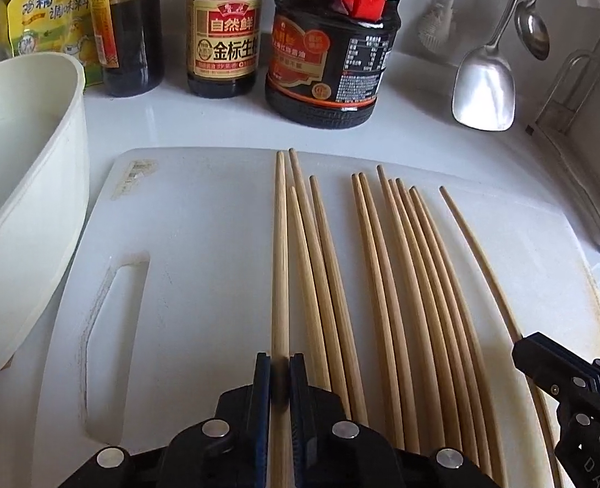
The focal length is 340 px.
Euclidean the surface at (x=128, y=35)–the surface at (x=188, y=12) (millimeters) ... 56
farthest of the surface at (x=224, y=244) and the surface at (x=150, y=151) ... surface at (x=150, y=151)
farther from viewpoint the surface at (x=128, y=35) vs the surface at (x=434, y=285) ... surface at (x=128, y=35)
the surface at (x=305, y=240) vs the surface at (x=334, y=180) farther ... surface at (x=334, y=180)
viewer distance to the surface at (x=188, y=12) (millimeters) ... 222
